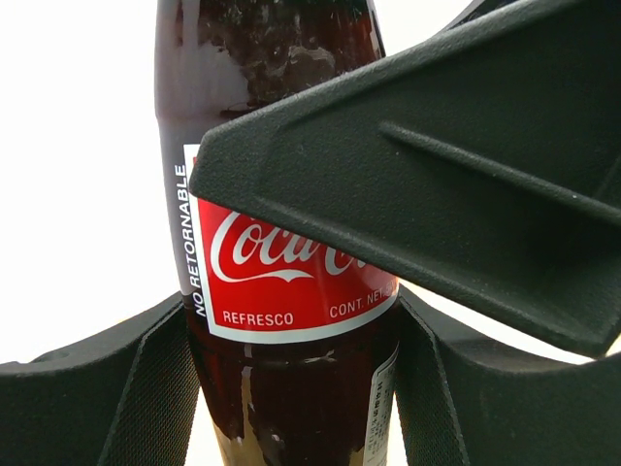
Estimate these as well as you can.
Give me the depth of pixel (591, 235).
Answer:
67 mm
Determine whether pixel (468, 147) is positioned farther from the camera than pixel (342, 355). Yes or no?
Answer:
no
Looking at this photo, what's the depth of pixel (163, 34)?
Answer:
78 mm
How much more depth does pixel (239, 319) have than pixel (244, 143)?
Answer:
21 mm
